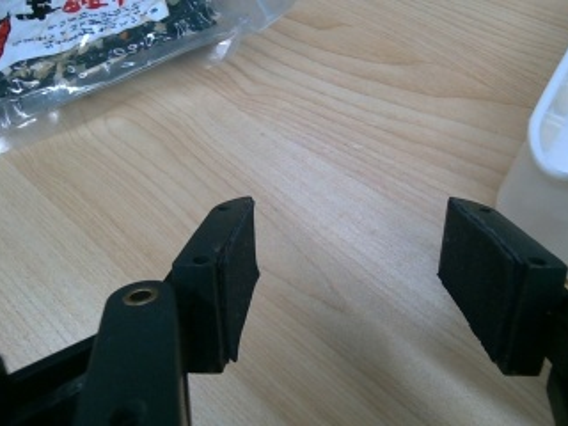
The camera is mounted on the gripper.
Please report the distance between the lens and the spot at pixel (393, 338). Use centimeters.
13.5cm.

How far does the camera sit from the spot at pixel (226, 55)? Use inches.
8.4in.

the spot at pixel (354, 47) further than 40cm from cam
No.

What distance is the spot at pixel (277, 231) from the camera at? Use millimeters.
160mm.

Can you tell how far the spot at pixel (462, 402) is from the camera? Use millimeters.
123mm.

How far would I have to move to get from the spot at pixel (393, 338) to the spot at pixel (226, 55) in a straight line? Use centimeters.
16.8cm.

